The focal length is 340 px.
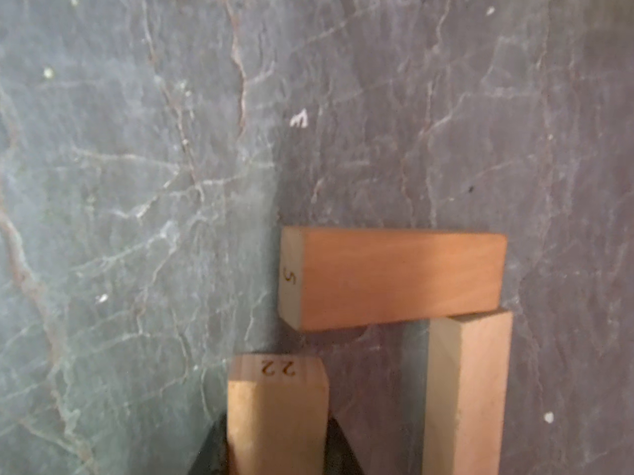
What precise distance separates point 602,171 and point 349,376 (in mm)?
150

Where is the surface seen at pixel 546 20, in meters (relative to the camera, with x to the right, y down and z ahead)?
(0.085, -0.076, 0.143)

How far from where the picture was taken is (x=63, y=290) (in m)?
0.07

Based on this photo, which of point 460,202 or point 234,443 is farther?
point 460,202

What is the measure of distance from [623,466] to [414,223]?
22.5 cm

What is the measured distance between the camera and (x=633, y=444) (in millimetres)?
228

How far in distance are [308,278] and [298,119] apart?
42 mm

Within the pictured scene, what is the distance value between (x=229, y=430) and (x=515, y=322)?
0.431 feet

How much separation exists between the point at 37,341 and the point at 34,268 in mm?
16

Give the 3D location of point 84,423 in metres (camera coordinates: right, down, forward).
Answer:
(-0.059, 0.044, 0.075)

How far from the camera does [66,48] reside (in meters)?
0.07

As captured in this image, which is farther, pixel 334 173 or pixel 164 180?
pixel 334 173

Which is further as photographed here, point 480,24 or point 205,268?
point 480,24

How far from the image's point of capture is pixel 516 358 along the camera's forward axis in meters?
0.16

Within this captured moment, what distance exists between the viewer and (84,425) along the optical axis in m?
0.07

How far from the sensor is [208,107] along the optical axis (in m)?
0.08

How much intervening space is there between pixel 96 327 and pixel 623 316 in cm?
25.1

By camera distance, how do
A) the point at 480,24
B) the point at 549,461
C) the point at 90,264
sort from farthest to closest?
1. the point at 549,461
2. the point at 480,24
3. the point at 90,264

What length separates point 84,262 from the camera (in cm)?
7.2

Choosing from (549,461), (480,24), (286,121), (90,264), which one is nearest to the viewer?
(90,264)

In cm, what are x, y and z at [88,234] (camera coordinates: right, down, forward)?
(-5.4, -0.1, 7.2)

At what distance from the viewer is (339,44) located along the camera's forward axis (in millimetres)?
100

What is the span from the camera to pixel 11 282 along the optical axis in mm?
65
